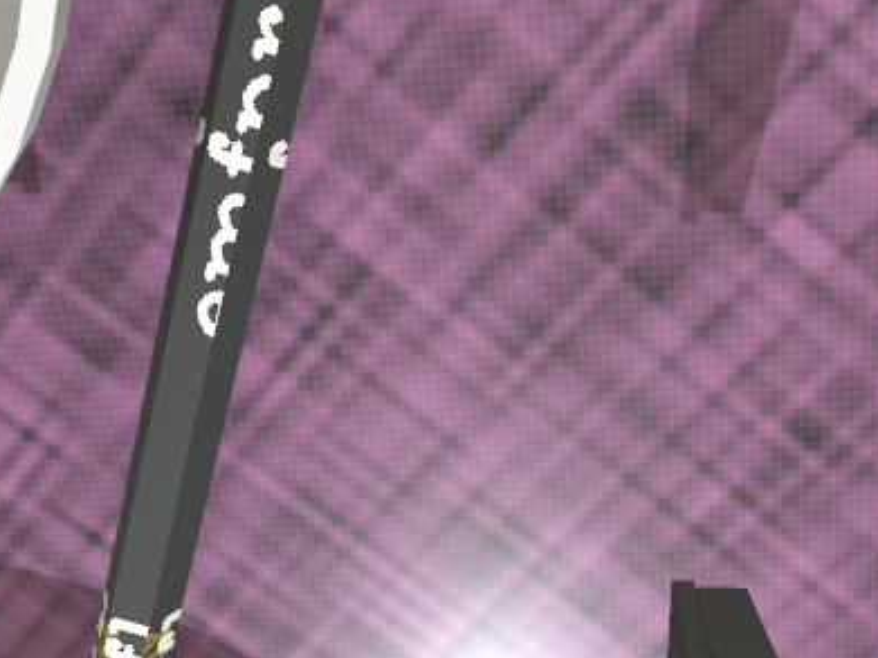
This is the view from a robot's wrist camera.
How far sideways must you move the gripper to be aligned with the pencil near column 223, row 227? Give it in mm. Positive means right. -11
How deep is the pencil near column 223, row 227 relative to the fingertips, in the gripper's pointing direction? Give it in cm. 2.5
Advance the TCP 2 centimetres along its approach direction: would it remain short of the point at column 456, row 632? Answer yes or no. Yes
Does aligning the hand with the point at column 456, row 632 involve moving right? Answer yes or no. Yes
